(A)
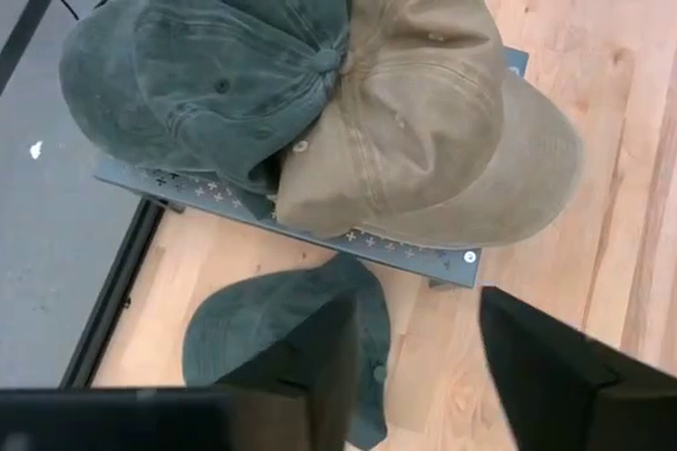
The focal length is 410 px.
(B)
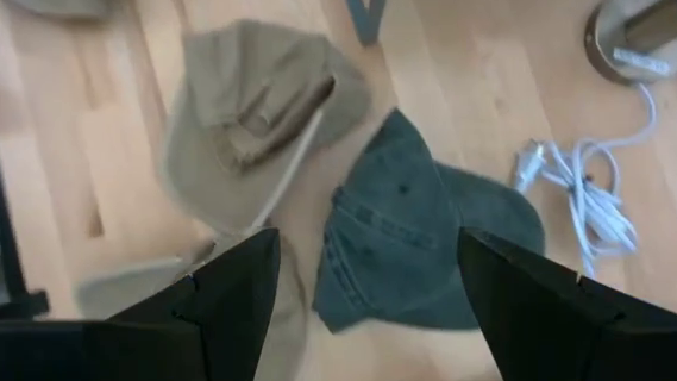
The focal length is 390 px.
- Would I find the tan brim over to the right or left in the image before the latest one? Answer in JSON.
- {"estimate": "right"}
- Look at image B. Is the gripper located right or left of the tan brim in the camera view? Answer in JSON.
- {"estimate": "right"}
